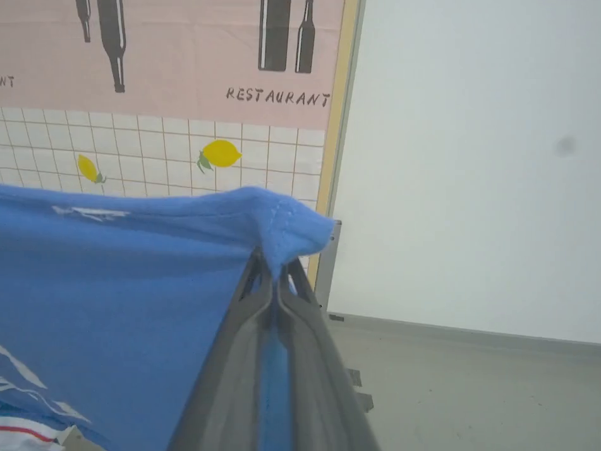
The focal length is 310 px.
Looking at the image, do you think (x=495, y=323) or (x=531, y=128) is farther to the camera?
(x=495, y=323)

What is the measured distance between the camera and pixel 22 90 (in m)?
0.47

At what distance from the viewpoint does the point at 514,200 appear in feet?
2.26

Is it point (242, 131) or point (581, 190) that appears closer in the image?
point (242, 131)

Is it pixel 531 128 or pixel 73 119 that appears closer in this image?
pixel 73 119

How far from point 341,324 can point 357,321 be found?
0.147 ft

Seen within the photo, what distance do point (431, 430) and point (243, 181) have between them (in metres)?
0.64

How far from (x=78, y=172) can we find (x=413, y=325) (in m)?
0.85

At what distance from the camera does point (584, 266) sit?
0.74 meters

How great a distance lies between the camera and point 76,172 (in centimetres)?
53.4

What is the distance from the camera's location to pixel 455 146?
64.9cm

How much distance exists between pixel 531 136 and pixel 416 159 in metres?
0.21

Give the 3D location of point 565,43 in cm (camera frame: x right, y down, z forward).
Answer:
(45.4, -31.3, 56.4)

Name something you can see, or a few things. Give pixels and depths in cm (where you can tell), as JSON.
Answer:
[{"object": "grey floor", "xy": [491, 397], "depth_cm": 75.8}, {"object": "blue cloth", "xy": [79, 269]}, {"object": "plain pale wall", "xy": [491, 155], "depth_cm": 65.3}]

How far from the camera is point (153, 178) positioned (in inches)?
20.80

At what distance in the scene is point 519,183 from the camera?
67.4cm

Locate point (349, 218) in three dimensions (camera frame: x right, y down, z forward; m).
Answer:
(0.110, -0.015, 0.727)

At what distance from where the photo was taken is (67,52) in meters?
0.44
